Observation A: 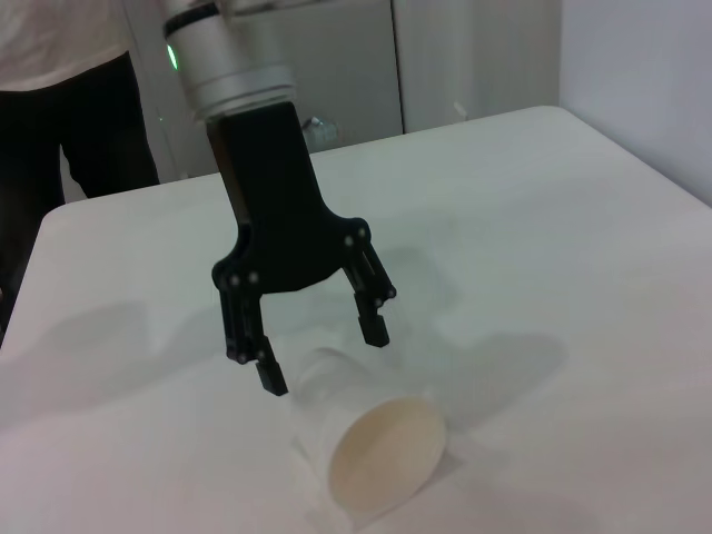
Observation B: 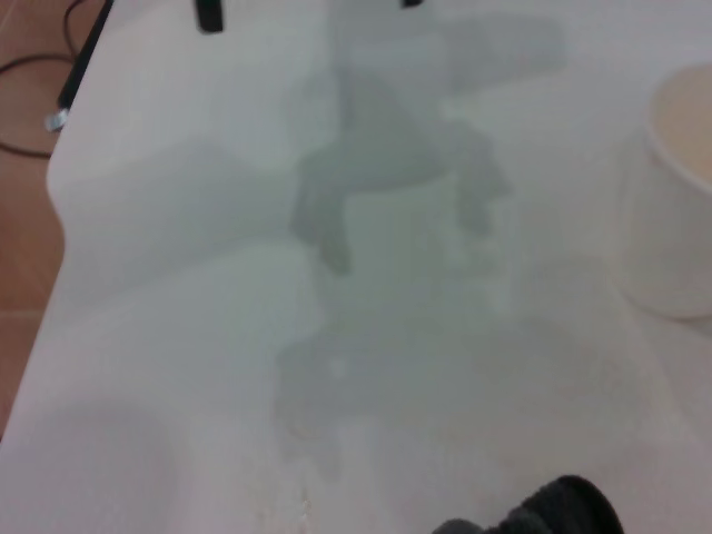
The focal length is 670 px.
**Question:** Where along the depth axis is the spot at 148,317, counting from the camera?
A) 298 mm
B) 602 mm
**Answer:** A

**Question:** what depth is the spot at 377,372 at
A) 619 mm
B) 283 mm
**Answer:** B

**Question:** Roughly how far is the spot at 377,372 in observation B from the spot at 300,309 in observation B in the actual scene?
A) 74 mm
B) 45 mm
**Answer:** B

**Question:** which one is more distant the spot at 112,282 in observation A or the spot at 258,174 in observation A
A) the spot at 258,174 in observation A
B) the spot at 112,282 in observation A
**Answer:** B

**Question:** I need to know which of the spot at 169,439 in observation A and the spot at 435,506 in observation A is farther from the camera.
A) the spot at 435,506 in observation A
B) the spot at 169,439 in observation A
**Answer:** B

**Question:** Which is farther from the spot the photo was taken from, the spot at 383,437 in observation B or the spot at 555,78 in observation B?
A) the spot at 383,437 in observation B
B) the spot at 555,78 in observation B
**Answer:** B

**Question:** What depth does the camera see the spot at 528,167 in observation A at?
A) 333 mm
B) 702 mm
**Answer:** B

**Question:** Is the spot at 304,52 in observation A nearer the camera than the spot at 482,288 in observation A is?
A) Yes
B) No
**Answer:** B

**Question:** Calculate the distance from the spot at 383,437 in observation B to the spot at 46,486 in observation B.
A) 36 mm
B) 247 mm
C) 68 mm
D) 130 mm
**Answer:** D

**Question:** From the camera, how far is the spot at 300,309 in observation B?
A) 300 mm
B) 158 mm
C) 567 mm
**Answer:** A

